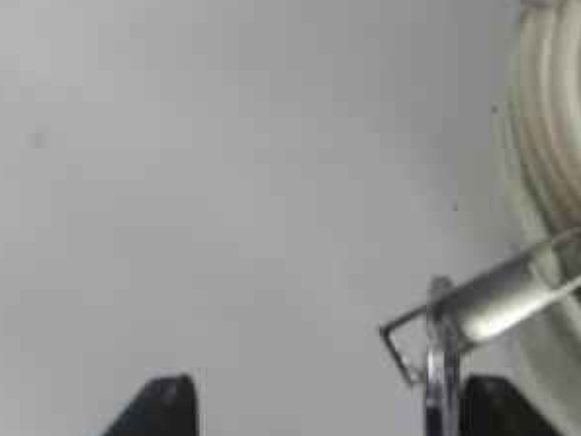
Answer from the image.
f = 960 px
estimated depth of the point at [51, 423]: 11.1 inches
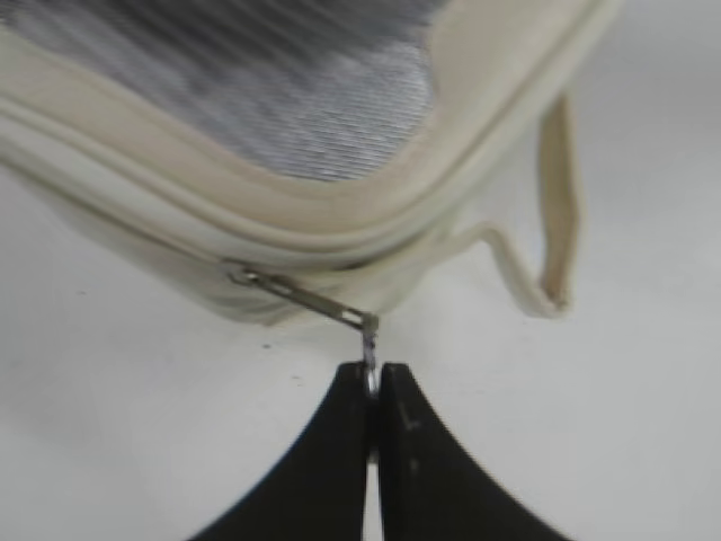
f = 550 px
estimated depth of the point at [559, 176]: 10.2 inches
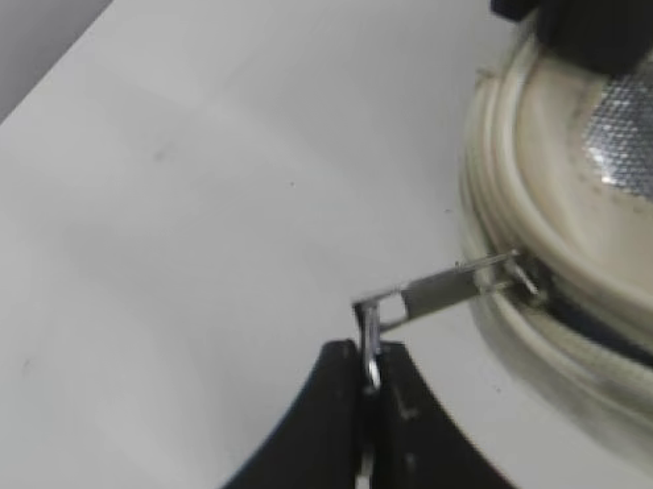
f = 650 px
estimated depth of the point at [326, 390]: 3.9 inches
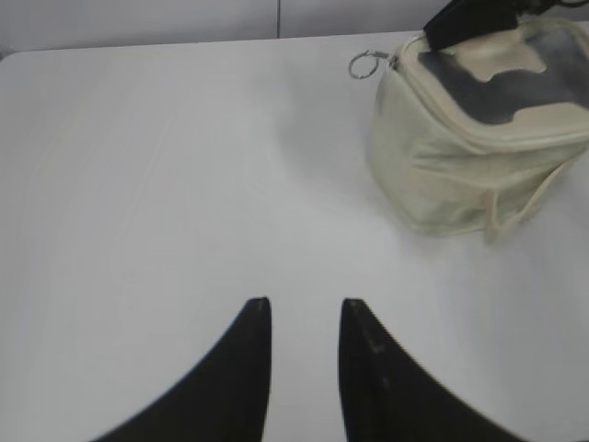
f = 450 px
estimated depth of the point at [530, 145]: 13.1 inches
